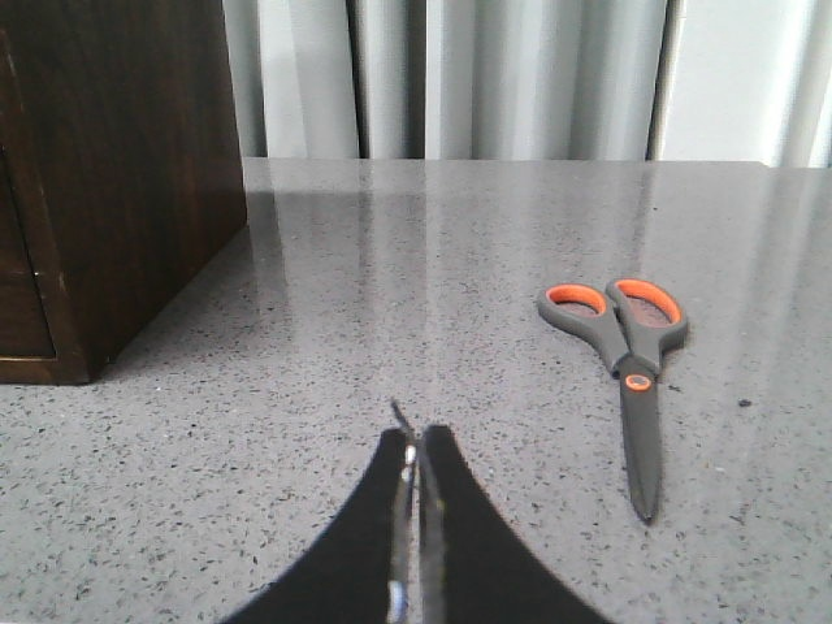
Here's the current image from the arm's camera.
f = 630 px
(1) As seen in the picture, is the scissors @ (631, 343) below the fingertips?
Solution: no
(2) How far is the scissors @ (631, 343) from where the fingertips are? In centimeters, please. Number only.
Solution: 22.8
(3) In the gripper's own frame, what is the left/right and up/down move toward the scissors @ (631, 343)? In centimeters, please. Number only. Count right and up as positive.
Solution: (10.7, -6.3)
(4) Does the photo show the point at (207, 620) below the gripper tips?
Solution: yes
